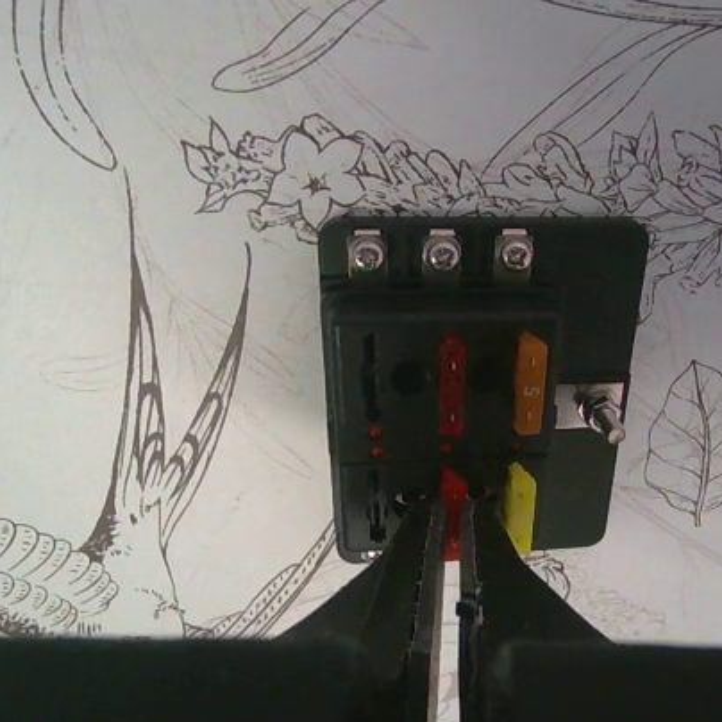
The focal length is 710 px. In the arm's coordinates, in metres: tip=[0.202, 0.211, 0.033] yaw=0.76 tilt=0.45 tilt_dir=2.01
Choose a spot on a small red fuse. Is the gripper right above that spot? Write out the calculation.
Small red fuse: pixel (451, 485)
Going straight down, the gripper lands at: (419, 457)
Gap right in the image ≈ 0.003 m
Gap up in the image ≈ 0.008 m (measured parallel to the ground, though from here the point appears below the landing spot)
Image right, in the arm's axes = (cos(yaw), sin(yaw)) = (cos(0.76), sin(0.76)) = (0.725, 0.689)
Image up, in the arm's axes = (-sin(yaw), cos(yaw)) = (-0.689, 0.725)
Move = gap right × image right + gap up × image up = 0.003 × (0.725, 0.689) + 0.008 × (-0.689, 0.725) = (-0.003, 0.008) m
Goal = tip + move = (0.202, 0.211) + (-0.003, 0.008) = (0.199, 0.219) m
Length of the move = √((-0.003)² + 0.008²) = 0.009 m
Lined up (within 0.02 m)? 0.009 < 0.02, so yes
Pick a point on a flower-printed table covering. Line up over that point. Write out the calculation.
Flower-printed table covering: pixel (63, 268)
Going straight down, the gripper lands at: (419, 457)
Gap right in the image ≈ -0.071 m
Gap up in the image ≈ 0.050 m
Image right, in the arm's axes = (cos(yaw), sin(yaw)) = (cos(0.76), sin(0.76)) = (0.725, 0.689)
Image up, in the arm's axes = (-sin(yaw), cos(yaw)) = (-0.689, 0.725)
Move = gap right × image right + gap up × image up = -0.071 × (0.725, 0.689) + 0.050 × (-0.689, 0.725) = (-0.086, -0.013) m
Goal = tip + move = (0.202, 0.211) + (-0.086, -0.013) = (0.116, 0.198) m
Length of the move = √((-0.086)² + (-0.013)²) = 0.087 m
Lined up already (within 0.02 m)? 0.087 ≥ 0.02, so no
